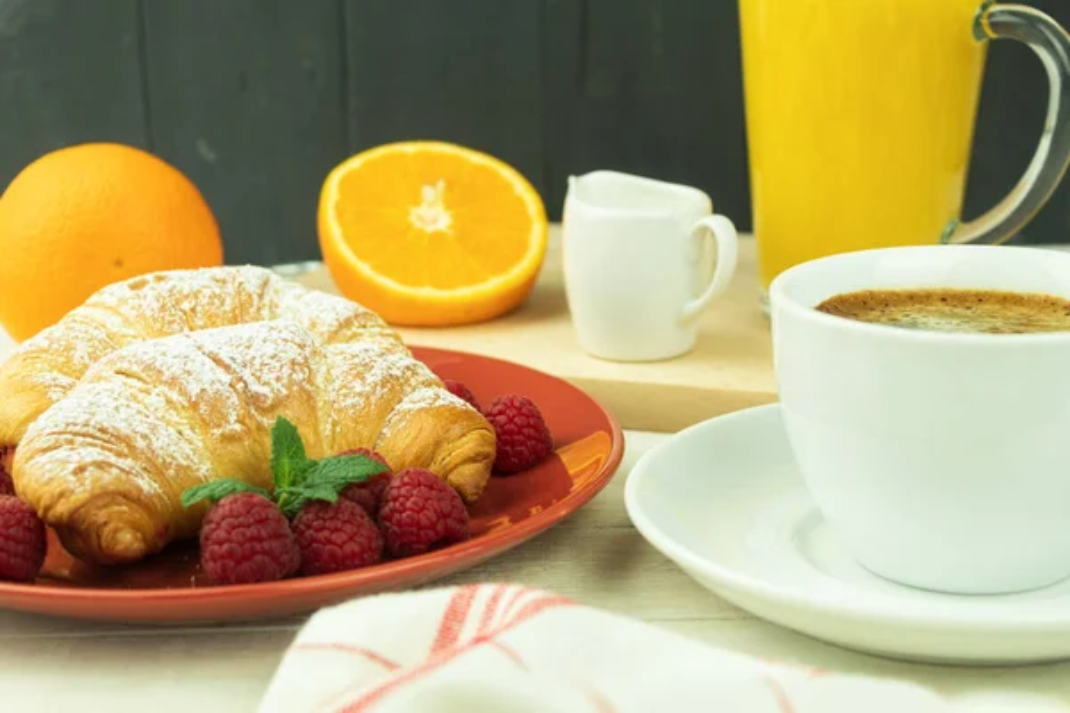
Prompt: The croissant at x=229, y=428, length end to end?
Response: Roughly 4.4 inches.

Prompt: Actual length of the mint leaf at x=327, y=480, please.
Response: Roughly 1.0 inches.

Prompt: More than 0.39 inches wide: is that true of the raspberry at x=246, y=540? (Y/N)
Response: Y.

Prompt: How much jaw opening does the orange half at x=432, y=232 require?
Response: Roughly 3.1 inches.

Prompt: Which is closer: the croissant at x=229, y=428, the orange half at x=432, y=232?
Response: The croissant.

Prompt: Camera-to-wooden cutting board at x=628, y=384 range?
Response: Roughly 24.8 inches.

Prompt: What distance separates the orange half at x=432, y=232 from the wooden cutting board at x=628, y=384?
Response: Roughly 5.1 inches.

